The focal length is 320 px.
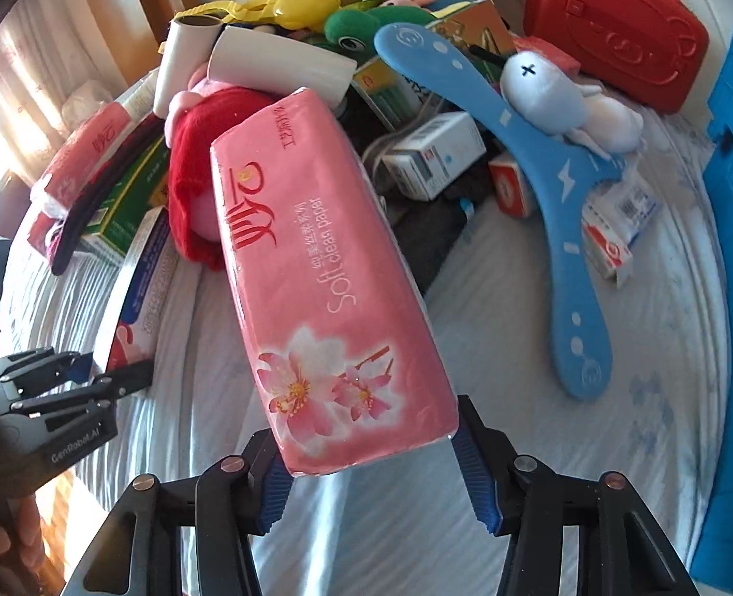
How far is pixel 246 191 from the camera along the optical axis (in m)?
0.088

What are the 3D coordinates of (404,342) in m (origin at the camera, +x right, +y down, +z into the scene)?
(0.009, 0.011, 0.076)

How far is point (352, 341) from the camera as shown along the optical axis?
76mm

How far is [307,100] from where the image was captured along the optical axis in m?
0.093

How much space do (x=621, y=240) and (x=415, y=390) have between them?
21.2 cm

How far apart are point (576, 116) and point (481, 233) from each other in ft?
0.391

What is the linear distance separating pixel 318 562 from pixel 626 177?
0.382 metres

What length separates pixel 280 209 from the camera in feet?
0.277

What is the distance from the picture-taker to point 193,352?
0.180 meters

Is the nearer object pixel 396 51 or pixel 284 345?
pixel 284 345

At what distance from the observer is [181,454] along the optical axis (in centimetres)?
15.2

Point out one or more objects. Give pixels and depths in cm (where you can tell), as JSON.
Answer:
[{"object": "blue boomerang", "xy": [541, 172], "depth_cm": 17.2}, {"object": "red case", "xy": [619, 27]}, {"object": "pink tissue pack", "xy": [323, 285], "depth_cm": 8.0}]

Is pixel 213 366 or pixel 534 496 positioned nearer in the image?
pixel 534 496

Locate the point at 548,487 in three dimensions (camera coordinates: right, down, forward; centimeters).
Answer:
(4.4, 4.5, 5.8)

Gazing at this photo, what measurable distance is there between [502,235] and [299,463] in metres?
0.187

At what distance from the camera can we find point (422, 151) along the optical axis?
0.161 m

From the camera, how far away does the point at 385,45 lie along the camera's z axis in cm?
14.2

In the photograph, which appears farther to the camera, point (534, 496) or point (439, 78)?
point (439, 78)
